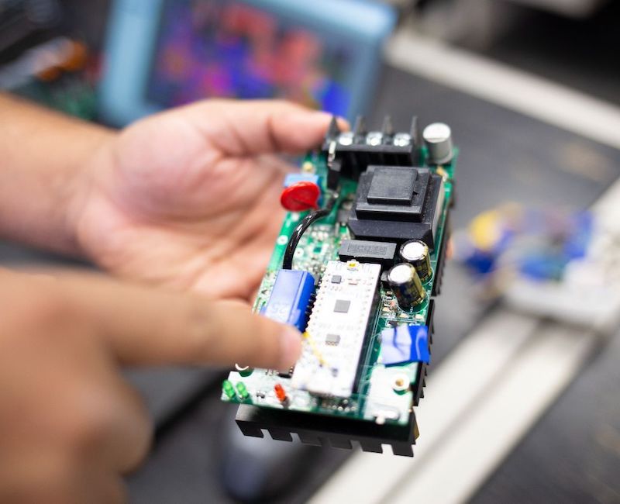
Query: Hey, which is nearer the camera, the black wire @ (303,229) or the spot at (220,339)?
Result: Of the black wire @ (303,229) and the spot at (220,339), the lower depth value goes to the spot at (220,339).
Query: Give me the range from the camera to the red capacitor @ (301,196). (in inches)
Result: The range from the camera to the red capacitor @ (301,196) is 14.9 inches.
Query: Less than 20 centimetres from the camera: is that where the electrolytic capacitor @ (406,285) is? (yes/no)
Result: No
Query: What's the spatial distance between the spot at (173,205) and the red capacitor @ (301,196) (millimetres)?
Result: From the spot at (173,205) to the red capacitor @ (301,196) it is 113 millimetres.
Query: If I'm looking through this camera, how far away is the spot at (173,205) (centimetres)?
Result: Looking through the camera, the spot at (173,205) is about 47.3 centimetres away.
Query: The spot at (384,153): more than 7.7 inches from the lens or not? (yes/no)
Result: Yes
